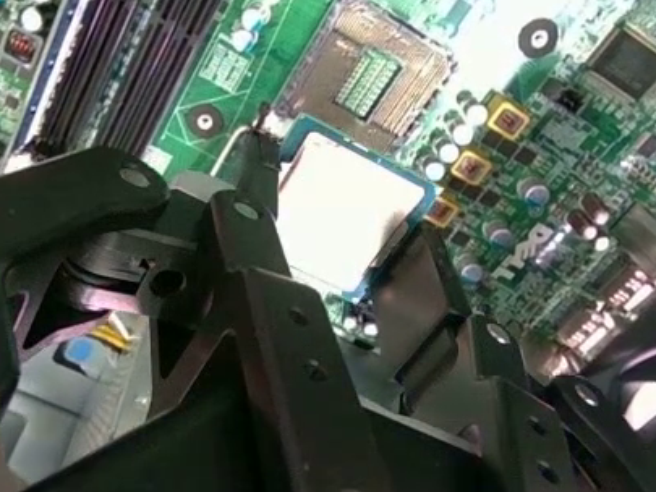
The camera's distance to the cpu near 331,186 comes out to 14.9 cm.
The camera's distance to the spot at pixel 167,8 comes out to 18.5 cm.
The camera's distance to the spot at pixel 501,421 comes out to 9.6 cm.
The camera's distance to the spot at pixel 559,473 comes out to 9.0 cm.
